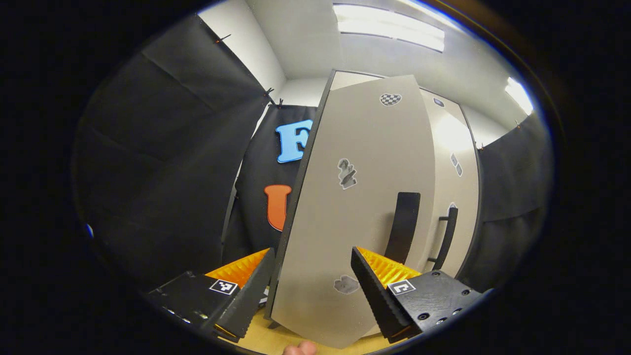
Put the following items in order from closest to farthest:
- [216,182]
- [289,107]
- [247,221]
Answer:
1. [216,182]
2. [247,221]
3. [289,107]

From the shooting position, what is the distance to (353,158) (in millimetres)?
279

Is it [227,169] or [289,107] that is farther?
[289,107]

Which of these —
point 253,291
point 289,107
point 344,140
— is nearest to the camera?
point 253,291

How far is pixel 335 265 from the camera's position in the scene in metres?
0.229

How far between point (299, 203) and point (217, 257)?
87.9 cm

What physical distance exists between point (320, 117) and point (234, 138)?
661 mm

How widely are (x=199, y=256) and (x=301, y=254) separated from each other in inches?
30.37

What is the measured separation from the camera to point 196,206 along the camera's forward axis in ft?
1.991

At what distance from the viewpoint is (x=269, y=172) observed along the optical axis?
0.942 metres

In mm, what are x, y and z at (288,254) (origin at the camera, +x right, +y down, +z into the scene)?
(-51, 165, 273)

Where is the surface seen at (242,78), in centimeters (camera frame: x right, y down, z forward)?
(-43.3, -69.1, 68.9)

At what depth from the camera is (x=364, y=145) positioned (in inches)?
10.85

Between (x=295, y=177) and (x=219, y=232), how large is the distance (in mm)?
611

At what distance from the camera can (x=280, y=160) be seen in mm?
978

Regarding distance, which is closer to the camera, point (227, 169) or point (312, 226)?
point (312, 226)

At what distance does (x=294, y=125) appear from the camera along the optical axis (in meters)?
1.029

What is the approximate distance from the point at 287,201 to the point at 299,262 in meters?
0.650

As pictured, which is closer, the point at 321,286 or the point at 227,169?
the point at 321,286

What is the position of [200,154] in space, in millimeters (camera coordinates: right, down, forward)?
(-541, -135, 595)

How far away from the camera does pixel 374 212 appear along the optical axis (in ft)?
0.753

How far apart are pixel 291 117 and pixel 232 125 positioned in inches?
18.27

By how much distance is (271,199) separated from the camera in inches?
35.29
